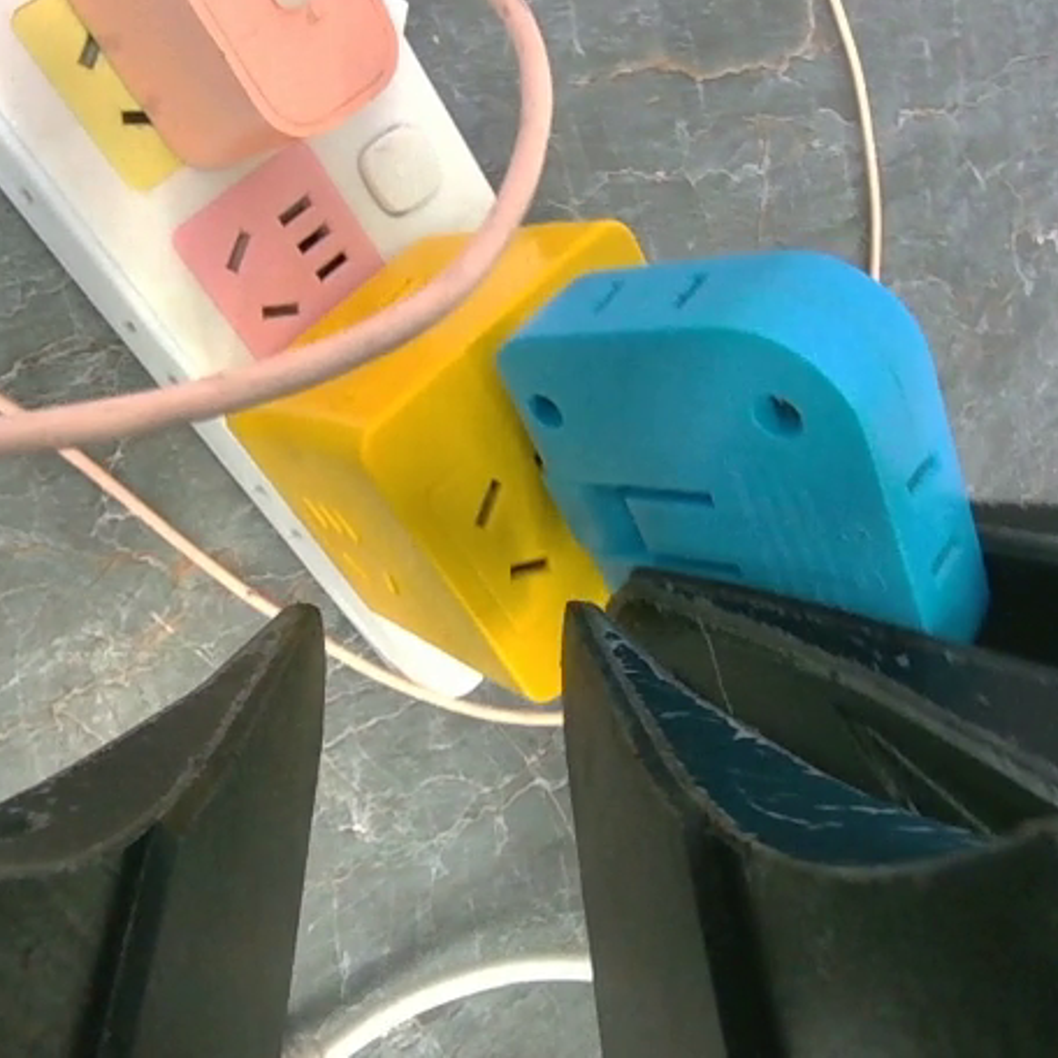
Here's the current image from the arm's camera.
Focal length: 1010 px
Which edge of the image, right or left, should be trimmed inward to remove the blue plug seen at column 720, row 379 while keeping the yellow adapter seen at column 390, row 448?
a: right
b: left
a
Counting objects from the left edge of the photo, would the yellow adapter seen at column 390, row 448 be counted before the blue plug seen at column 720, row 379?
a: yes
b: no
a
